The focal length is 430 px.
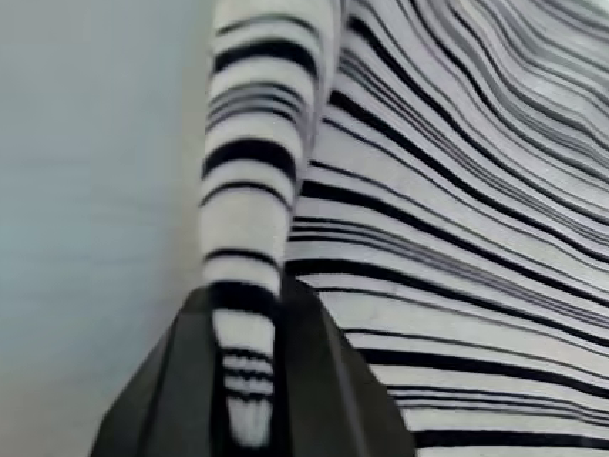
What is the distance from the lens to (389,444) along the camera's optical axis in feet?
0.197

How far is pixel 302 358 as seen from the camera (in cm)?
6.5

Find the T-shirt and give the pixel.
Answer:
[253,291]

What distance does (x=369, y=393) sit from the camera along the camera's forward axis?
0.065 metres

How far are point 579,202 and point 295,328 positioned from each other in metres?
0.193

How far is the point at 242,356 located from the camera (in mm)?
66

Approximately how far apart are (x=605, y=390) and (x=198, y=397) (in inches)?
8.25

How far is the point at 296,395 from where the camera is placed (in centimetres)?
6.1

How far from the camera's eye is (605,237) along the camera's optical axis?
0.220 meters

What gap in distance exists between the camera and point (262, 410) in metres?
0.064

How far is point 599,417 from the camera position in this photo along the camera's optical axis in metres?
0.195

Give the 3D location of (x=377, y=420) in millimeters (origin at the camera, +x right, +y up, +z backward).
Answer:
(10, -27, -62)

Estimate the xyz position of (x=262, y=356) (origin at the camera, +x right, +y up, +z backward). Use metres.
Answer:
(-0.007, -0.020, -0.066)
